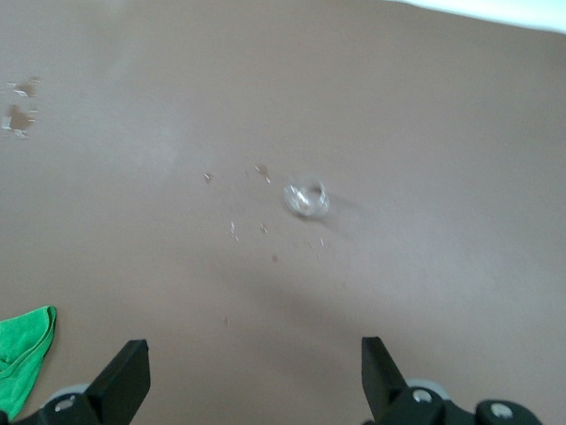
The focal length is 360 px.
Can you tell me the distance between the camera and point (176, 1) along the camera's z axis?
0.634 m

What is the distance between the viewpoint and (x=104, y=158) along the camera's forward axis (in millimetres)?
622

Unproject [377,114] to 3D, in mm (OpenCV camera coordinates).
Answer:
(129, -134, 498)

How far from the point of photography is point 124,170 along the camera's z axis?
60.5cm

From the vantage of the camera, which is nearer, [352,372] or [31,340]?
[352,372]

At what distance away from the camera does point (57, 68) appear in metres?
0.691

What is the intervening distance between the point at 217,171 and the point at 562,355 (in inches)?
19.08

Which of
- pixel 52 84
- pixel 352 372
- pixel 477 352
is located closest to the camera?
pixel 477 352

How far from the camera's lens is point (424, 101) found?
0.483 m

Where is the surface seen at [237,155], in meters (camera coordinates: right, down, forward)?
(-0.069, -0.087, 0.549)

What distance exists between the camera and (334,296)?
1.550 ft

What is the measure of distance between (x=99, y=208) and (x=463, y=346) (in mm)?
573

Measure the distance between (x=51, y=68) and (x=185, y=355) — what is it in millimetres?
604

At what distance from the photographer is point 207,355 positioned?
1.667 ft

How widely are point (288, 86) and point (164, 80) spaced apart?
0.224 metres

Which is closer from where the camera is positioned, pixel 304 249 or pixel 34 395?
pixel 304 249

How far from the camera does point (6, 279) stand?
0.636 meters

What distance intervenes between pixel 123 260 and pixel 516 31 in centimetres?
64.6

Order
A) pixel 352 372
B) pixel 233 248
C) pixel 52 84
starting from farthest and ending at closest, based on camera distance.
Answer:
pixel 52 84, pixel 233 248, pixel 352 372

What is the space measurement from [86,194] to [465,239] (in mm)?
591

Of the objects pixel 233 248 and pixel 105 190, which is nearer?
pixel 233 248

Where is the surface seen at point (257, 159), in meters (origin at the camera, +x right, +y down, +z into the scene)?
(-0.038, -0.078, 0.539)

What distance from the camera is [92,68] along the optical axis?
0.666 meters
